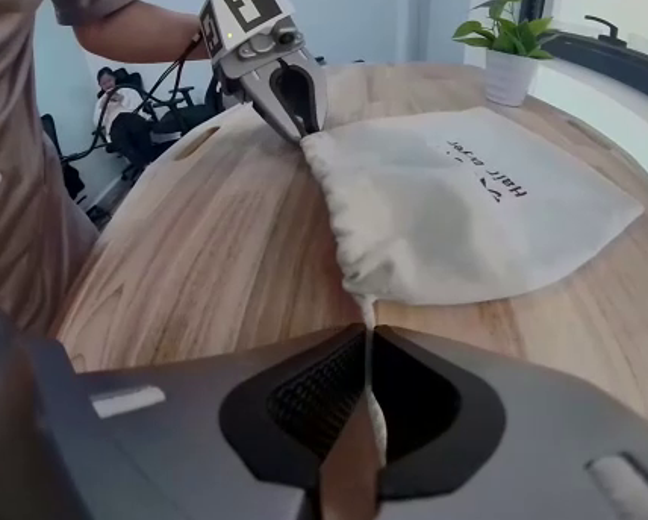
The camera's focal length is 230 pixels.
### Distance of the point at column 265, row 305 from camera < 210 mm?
Yes.

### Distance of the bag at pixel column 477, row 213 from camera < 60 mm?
No.

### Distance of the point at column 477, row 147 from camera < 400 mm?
Yes.

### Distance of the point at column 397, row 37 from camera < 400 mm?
No.

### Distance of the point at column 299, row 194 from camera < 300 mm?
Yes.

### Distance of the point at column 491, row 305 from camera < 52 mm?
No.

